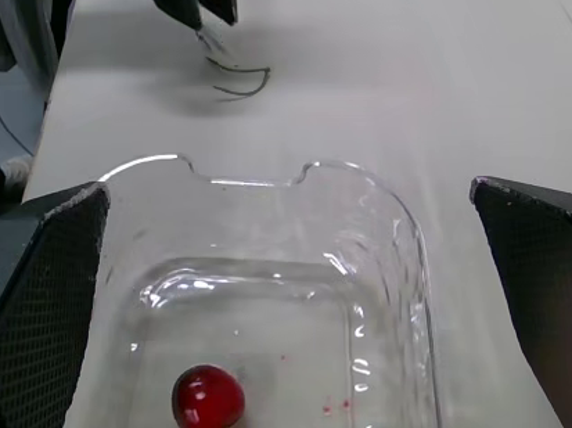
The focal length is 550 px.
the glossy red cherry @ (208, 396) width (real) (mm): 30
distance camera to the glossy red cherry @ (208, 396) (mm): 229
